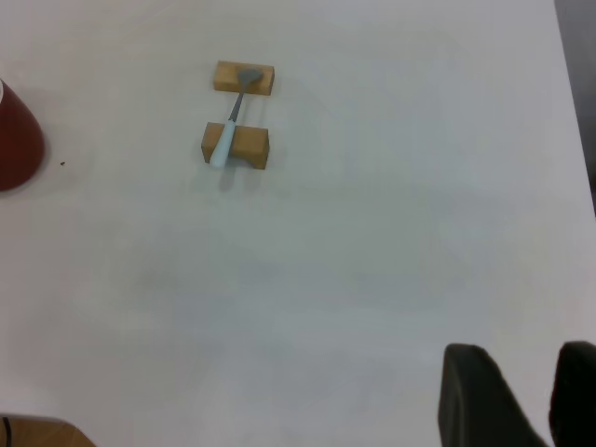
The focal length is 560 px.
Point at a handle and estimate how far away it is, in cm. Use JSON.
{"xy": [222, 149], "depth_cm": 54.4}
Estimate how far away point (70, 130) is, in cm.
59.6
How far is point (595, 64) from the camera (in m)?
0.805
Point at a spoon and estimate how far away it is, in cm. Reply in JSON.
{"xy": [247, 74], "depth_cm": 61.2}
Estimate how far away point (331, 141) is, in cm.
58.4
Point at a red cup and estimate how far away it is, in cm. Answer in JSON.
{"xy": [21, 137], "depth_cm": 53.8}
